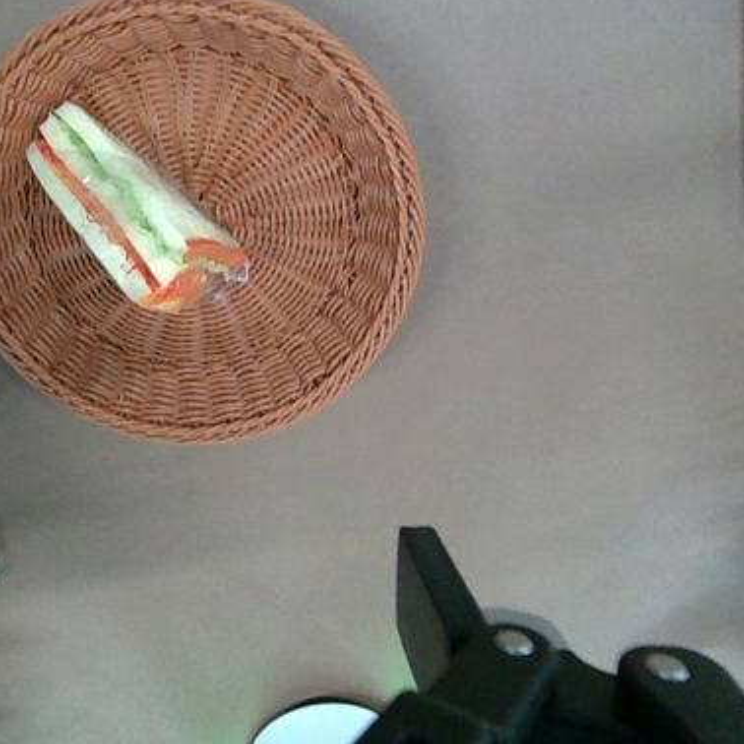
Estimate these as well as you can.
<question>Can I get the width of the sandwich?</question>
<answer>6.1 centimeters</answer>
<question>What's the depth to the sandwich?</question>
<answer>42.1 centimeters</answer>
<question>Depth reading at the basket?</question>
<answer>53.6 centimeters</answer>
